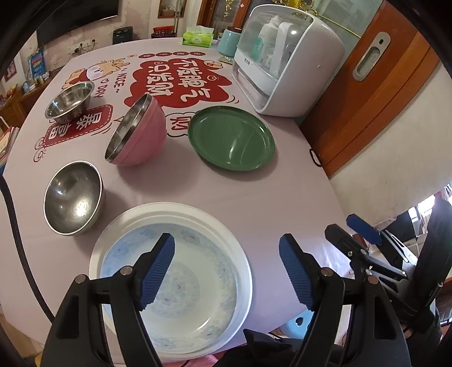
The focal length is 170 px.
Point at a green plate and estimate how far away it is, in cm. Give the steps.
Location: (231, 138)
Opposite edges: (187, 127), (275, 150)
Apparent span = sqrt((275 - 187)**2 + (150 - 127)**2) = 91 px
True span ~ 17.5 cm
Depth = focal length * true span / apparent span = 170 * 17.5 / 91 = 32.7 cm
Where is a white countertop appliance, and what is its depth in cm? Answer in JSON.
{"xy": [282, 64], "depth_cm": 27.1}
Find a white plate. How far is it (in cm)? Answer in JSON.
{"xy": [239, 254], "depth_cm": 22.9}
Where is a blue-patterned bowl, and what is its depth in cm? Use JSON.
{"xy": [192, 285], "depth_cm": 20.7}
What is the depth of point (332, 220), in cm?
31.7
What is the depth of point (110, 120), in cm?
29.7
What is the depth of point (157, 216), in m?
0.225
